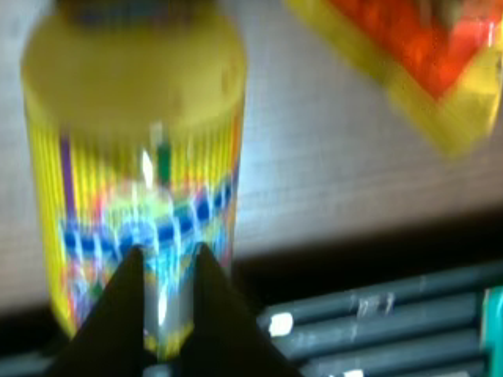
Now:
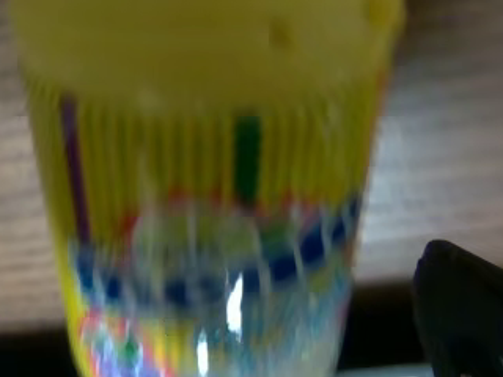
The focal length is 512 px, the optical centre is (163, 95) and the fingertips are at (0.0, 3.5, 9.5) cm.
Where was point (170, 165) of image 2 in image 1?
[123, 164]
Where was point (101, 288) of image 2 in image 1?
[79, 244]
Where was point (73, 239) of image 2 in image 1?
[62, 214]
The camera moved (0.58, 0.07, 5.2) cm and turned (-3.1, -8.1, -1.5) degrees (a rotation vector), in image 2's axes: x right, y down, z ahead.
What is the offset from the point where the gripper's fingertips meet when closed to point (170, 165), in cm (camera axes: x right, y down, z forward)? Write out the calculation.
In image 1: (123, 164)
Lens distortion: small
Without the rotation = (123, 164) rotated by (3.1, 8.1, 1.5) degrees = (194, 136)
Disparity in y = 136 - 165 = -29 px
Pixels from centre = 136 - 95 = 41 px
Depth = (focal length · move down - pixels from centre · move ahead) / disparity = (512 · 0.07 - 41 · 5.2) / (-29) = (35.84 - 213.2) / (-29) = -177.36 / (-29) = 6.1 cm
Right of the camera = (x - centre x) · depth / focal length = (170 - 163) · 6.1 / 512 = 0.1 cm
Down from the camera = (y - centre y) · depth / focal length = (165 - 95) · 6.1 / 512 = 0.8 cm
Offset = (right, down, depth) - fingertips = (0.1, 0.8, 6.1) - (0.0, 3.5, 9.5) = (0.1, -2.7, -3.4) cm
Between the fingers? no
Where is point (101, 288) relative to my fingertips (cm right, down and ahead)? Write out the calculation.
In image 1: (79, 244)
Lens distortion: small
Without the rotation = (79, 244) rotated by (3.1, 8.1, 1.5) degrees = (149, 211)
Disparity in y = 211 - 288 = -77 px
Pixels from centre = 211 - 95 = 116 px
Depth = (focal length · move down - pixels from centre · move ahead) / disparity = (512 · 0.07 - 116 · 5.2) / (-77) = (35.84 - 603.2) / (-77) = -567.36 / (-77) = 7.4 cm
Right of the camera = (x - centre x) · depth / focal length = (101 - 163) · 7.4 / 512 = -0.9 cm
Down from the camera = (y - centre y) · depth / focal length = (288 - 95) · 7.4 / 512 = 2.8 cm
Offset = (right, down, depth) - fingertips = (-0.9, 2.8, 7.4) - (0.0, 3.5, 9.5) = (-0.9, -0.7, -2.1) cm
Between the fingers? maybe
